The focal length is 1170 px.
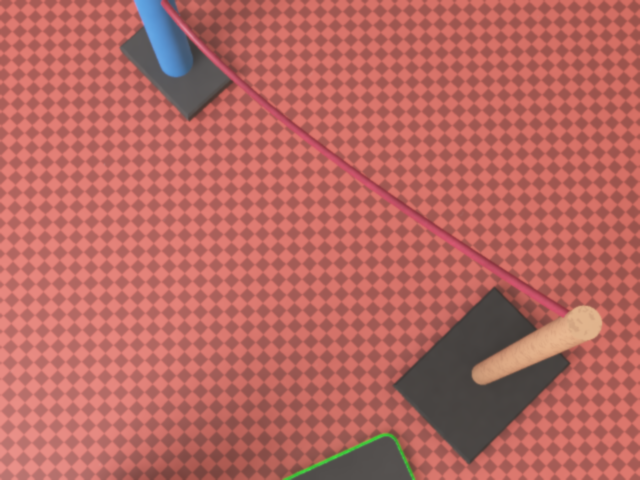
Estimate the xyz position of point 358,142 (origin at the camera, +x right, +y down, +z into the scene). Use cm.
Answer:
(3.2, -8.2, 98.5)

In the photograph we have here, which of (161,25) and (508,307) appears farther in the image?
(508,307)

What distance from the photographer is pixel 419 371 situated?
0.936 metres

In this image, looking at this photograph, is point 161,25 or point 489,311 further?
point 489,311

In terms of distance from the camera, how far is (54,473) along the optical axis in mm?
935

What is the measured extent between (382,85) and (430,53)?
0.165ft

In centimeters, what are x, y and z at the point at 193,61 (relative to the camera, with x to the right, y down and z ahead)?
(-10.6, -15.0, 98.2)

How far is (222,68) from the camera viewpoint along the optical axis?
0.831 meters

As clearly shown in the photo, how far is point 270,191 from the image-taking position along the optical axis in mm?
978

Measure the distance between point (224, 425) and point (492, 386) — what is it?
21.7cm

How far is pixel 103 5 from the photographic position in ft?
3.304

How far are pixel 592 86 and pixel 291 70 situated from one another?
0.841 ft

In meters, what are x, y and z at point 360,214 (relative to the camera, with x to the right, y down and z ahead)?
(0.034, -0.021, 0.974)

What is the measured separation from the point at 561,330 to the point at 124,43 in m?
0.531

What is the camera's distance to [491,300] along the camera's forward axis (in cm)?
94.6

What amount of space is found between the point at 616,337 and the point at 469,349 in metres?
0.124

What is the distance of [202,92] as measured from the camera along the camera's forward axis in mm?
977

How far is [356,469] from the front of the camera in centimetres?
92.8

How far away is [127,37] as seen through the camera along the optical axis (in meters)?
1.002

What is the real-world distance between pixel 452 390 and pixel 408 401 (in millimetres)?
36

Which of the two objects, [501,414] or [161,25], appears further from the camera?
[501,414]
